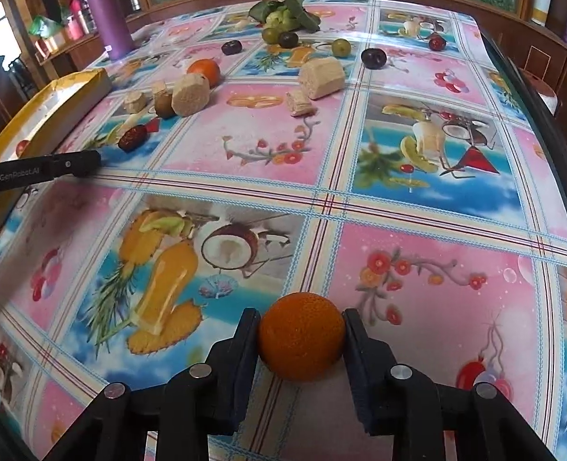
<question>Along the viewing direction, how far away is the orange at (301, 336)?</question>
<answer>0.098m</answer>
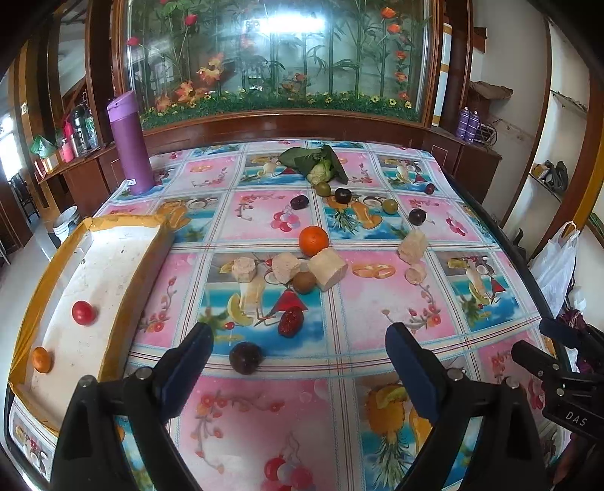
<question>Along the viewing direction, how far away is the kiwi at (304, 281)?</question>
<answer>0.222m</answer>
